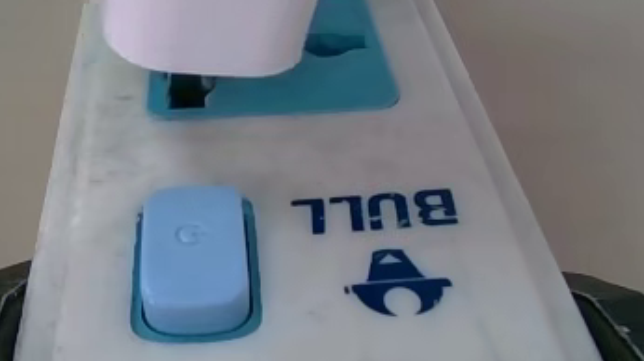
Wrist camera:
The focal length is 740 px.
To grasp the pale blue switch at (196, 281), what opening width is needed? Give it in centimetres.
1.1cm
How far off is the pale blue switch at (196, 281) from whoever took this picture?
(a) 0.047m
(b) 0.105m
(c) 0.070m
(c) 0.070m
